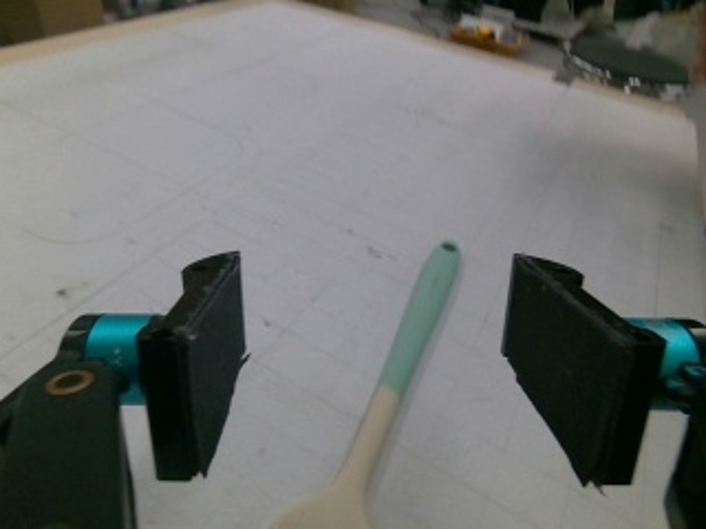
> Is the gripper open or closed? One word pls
Open
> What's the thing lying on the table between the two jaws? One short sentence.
It's a kitchen utensil, like a spatula or spoon, with a mint green handle and a cream lower part.
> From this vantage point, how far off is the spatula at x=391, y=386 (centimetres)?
19.0 centimeters
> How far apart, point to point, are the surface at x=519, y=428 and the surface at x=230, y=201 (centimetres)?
18.5 centimeters
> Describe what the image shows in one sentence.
A robot gripper with two black jaws is over a scuffed white tabletop where a green-handled, cream-coloured kitchen utensil lies, with blurry clutter beyond the table's edge.
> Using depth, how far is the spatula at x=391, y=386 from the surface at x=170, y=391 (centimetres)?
12.9 centimeters
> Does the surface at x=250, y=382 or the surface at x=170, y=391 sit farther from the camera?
The surface at x=250, y=382
